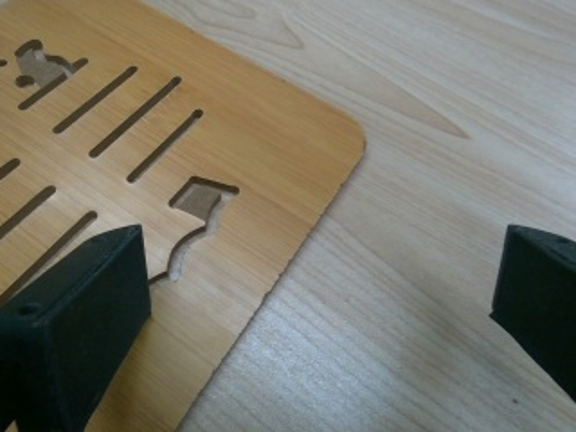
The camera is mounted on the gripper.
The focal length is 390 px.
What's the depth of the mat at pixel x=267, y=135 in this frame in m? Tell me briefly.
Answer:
Approximately 0.129 m.
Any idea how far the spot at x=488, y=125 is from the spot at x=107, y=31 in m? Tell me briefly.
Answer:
Around 0.146 m, point to point.
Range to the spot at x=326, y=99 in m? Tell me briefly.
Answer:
Maybe 0.143 m.
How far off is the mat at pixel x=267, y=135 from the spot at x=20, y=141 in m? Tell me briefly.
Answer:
Roughly 0.075 m.
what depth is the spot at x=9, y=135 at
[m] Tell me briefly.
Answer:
Approximately 0.118 m.
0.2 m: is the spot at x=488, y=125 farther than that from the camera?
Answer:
no
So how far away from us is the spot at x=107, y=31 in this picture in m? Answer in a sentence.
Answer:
Its depth is about 0.142 m.
